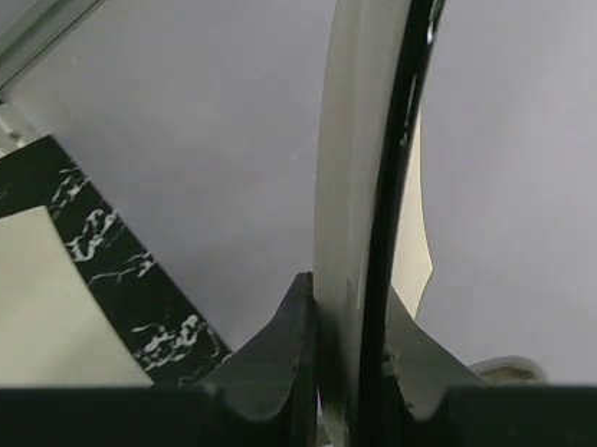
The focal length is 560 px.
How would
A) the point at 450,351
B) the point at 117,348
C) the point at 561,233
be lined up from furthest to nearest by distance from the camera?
1. the point at 117,348
2. the point at 561,233
3. the point at 450,351

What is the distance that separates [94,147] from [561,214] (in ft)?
1.654

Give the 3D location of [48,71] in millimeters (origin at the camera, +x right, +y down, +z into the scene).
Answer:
(-262, -161, 620)

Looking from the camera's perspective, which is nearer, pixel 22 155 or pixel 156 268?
pixel 22 155

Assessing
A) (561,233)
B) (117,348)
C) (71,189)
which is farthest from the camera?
(71,189)

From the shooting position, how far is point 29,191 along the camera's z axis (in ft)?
1.981

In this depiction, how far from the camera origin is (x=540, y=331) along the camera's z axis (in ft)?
1.937

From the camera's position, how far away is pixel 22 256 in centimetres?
54.3

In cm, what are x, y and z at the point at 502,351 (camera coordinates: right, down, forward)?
(23.3, 14.6, 61.7)

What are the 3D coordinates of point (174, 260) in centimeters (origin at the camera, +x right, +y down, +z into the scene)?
(-14.7, 4.5, 69.4)

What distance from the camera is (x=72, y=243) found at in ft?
2.024

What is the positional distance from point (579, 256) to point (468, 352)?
6.81 inches

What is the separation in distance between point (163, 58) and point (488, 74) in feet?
1.036

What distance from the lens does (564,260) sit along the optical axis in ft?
1.785

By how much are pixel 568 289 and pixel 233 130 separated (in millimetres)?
385

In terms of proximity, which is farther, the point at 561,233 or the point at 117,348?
the point at 117,348

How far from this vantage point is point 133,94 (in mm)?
601

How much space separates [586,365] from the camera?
0.595 m

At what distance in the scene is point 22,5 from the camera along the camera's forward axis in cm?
52.2

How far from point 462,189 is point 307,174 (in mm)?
158

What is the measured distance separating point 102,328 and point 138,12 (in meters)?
0.309

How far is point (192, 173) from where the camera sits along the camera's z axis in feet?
2.051
